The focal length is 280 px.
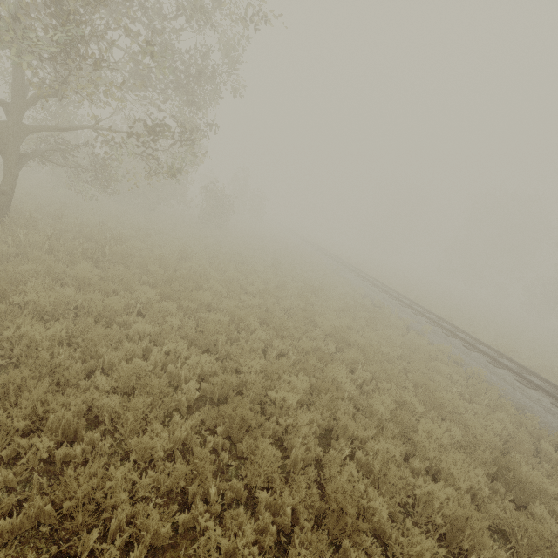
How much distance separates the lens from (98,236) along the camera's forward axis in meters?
10.4

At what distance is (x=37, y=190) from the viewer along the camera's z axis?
1616 centimetres

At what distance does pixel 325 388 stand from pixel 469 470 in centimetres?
309

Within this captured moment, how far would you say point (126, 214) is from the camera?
680 inches

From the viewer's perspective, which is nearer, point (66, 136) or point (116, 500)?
point (116, 500)

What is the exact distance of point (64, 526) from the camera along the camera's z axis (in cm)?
296

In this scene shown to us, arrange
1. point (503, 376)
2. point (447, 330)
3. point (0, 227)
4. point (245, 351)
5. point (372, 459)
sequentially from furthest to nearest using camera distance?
1. point (447, 330)
2. point (503, 376)
3. point (0, 227)
4. point (245, 351)
5. point (372, 459)

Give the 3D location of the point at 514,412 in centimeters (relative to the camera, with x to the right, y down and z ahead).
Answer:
(676, 384, 800)

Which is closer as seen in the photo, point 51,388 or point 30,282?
point 51,388

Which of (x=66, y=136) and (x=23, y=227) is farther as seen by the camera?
(x=66, y=136)

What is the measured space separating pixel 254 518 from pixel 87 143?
508 inches

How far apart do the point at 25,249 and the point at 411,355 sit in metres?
13.3

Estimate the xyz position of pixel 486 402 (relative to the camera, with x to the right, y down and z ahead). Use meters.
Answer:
(6.27, 3.74, 8.45)

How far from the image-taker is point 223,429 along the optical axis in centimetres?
460

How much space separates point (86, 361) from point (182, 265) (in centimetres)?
667

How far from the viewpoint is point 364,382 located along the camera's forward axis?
7.66 meters

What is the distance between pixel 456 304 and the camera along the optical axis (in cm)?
2889

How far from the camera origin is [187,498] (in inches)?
142

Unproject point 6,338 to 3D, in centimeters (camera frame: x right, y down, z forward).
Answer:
(-457, 100, 468)

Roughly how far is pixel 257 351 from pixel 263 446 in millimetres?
3459

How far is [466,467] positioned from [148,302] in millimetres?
8142

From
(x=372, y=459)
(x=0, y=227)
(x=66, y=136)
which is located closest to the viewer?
(x=372, y=459)

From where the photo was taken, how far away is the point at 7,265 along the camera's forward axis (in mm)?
6855
